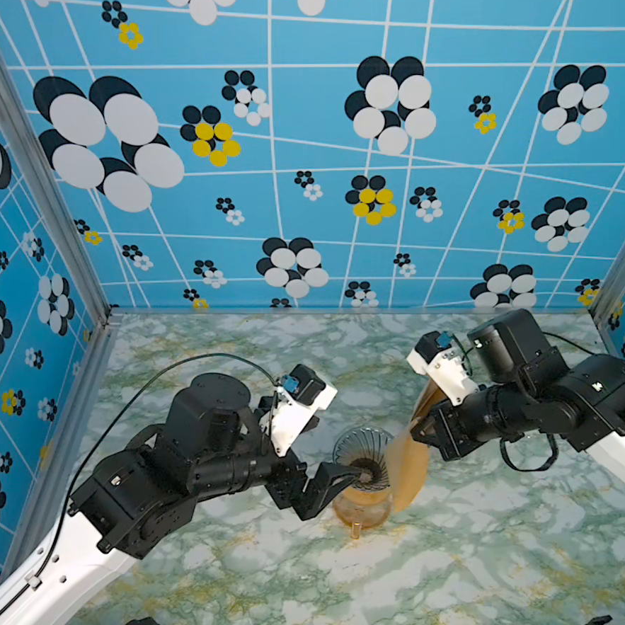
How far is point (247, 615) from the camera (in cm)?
81.6
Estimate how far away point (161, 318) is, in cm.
121.2
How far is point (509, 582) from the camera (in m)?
0.843
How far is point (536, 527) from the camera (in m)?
0.899
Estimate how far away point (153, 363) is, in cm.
113.6
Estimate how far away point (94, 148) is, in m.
0.956
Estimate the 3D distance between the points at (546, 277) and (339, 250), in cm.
47.9
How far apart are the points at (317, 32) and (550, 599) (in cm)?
97.0
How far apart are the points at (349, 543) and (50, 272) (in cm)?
79.1
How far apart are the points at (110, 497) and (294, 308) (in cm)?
87.4
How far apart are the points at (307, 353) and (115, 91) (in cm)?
61.1
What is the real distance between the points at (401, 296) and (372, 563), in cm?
62.4
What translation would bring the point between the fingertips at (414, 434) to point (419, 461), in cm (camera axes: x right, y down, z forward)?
0.6, 3.5, -0.5
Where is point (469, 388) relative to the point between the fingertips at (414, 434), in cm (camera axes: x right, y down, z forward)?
5.4, -6.6, -7.0
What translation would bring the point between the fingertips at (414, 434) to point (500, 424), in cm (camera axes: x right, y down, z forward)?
7.3, -2.9, -12.3
